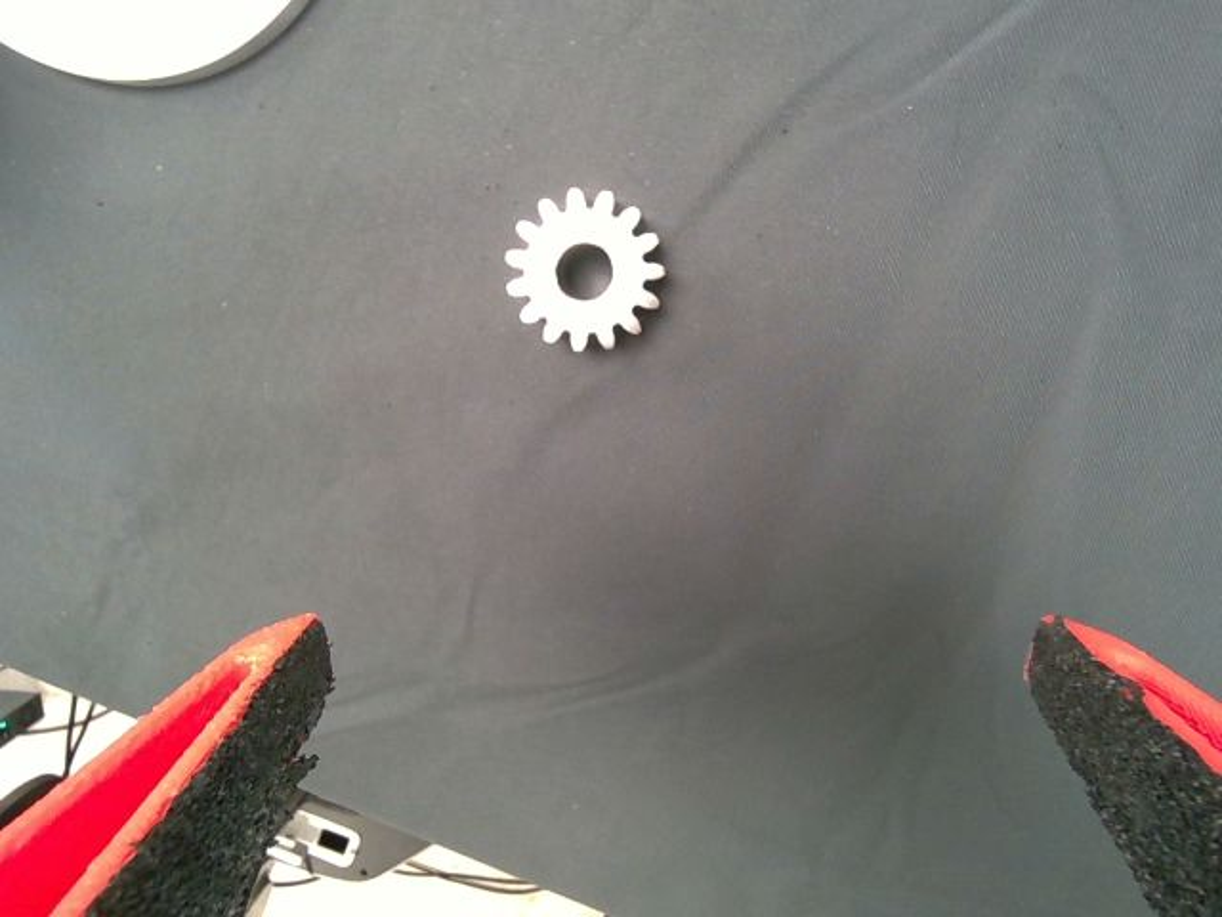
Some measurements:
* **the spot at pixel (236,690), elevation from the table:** 15.1 cm
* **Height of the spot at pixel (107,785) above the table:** 16.6 cm
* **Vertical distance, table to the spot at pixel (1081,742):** 14.3 cm
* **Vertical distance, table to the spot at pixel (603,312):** 2.3 cm
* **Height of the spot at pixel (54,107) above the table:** 0.0 cm
